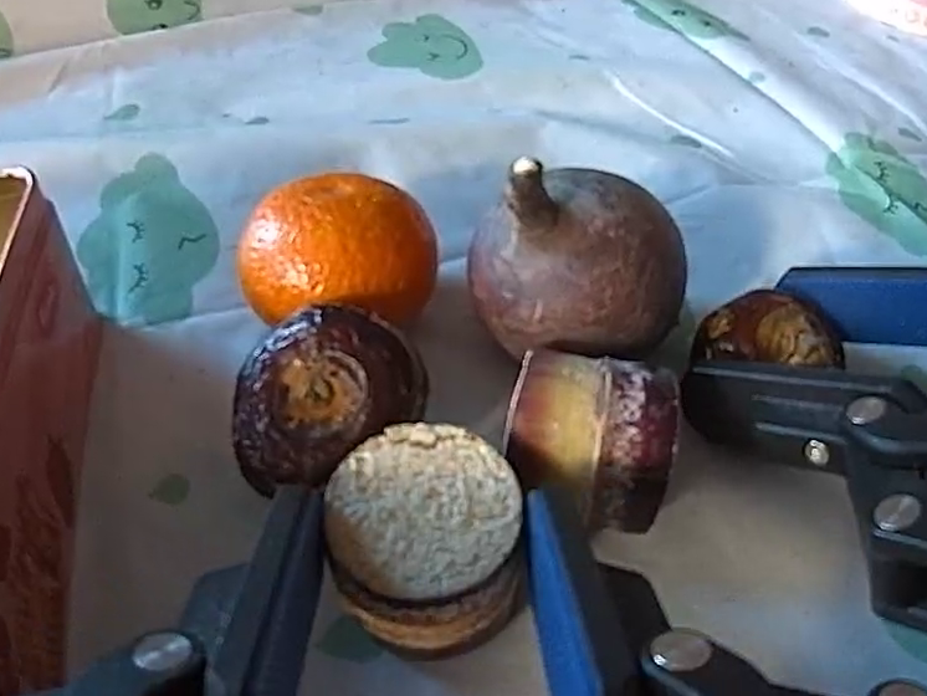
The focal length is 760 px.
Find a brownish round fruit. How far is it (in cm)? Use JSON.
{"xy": [329, 377], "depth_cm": 14.6}
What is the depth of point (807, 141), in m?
0.24
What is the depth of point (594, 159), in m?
0.23
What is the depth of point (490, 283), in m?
0.16
